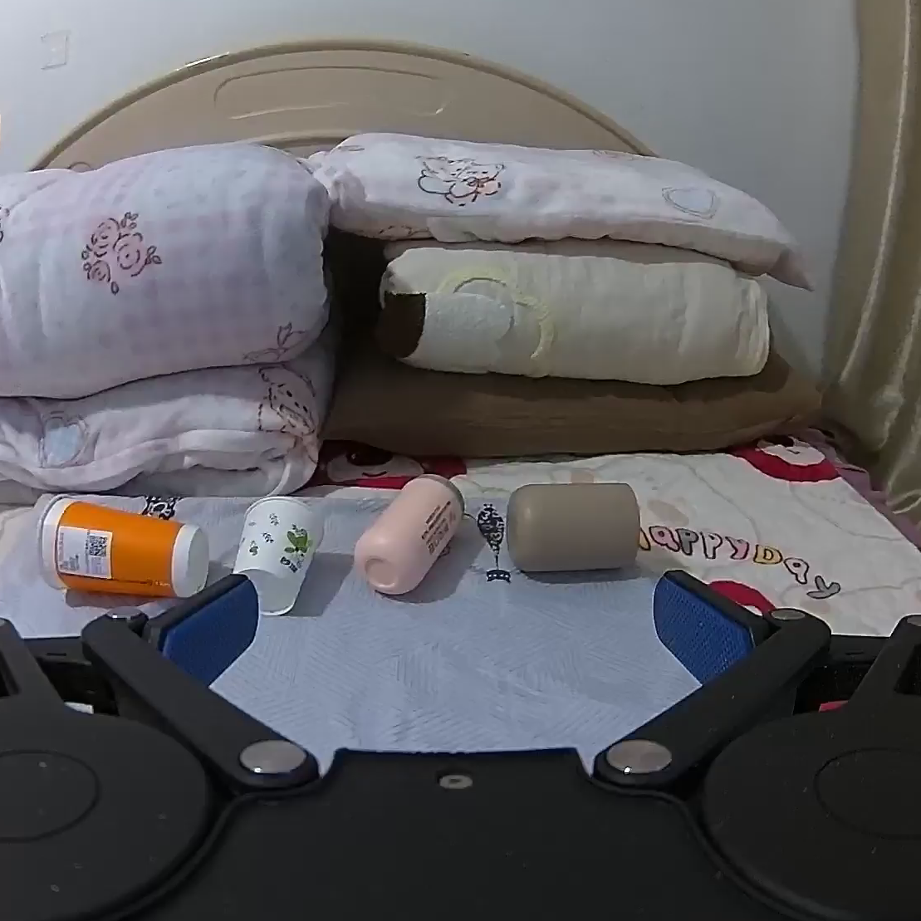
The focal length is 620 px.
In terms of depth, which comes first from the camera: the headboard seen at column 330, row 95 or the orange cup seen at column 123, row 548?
The orange cup
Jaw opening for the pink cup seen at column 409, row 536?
Roughly 5.9 centimeters
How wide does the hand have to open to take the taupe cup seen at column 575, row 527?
Roughly 7.5 centimeters
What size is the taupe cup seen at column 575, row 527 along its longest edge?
Roughly 11.2 centimeters
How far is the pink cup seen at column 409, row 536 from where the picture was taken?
Roughly 48.2 centimeters
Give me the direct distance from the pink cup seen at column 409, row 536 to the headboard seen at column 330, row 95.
Roughly 80.6 centimeters
